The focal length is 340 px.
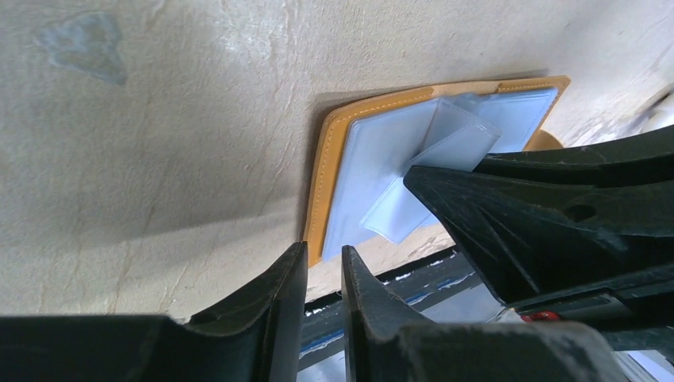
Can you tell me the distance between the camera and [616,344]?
0.410 ft

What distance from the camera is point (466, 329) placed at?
0.03 m

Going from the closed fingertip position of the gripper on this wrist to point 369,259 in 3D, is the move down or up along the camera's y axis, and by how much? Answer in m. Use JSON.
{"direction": "down", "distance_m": 0.023}

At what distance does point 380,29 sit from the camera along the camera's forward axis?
0.386 feet

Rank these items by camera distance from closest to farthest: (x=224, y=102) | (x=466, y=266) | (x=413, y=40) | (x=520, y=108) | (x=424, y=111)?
1. (x=224, y=102)
2. (x=413, y=40)
3. (x=424, y=111)
4. (x=520, y=108)
5. (x=466, y=266)

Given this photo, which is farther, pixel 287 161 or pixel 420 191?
pixel 420 191

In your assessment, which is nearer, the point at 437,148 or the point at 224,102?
the point at 224,102

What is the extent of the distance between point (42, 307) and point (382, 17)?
0.16 m

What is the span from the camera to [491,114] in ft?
0.57

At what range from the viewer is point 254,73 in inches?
4.14

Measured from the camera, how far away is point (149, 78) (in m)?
0.09

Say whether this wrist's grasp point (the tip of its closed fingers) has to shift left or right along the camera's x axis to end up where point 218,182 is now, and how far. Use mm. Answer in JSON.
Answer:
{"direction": "left", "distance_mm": 38}

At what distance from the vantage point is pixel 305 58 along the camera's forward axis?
0.364 ft

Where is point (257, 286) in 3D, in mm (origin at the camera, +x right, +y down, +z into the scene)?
(-23, 25, 94)

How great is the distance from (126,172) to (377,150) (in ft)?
0.32

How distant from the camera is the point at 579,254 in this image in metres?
0.13

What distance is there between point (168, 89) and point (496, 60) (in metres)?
0.15

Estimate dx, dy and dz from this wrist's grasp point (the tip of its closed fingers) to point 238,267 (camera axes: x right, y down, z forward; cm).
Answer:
(-4.4, 1.3, 2.4)

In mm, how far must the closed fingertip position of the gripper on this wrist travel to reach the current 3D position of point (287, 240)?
36

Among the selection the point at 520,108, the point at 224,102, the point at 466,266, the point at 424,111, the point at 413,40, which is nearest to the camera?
the point at 224,102

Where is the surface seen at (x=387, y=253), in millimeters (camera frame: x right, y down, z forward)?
(34, 45, 261)

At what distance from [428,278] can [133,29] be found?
0.33m

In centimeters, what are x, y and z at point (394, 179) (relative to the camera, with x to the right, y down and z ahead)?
(2.7, -0.8, 17.6)

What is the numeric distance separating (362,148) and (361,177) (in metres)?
0.02

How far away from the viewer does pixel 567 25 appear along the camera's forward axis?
175 millimetres

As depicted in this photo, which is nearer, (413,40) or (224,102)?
(224,102)

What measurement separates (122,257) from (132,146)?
51 mm
